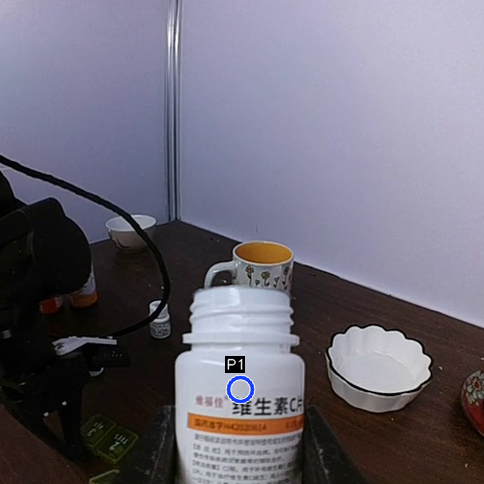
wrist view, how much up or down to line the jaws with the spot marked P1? 1.0 in up
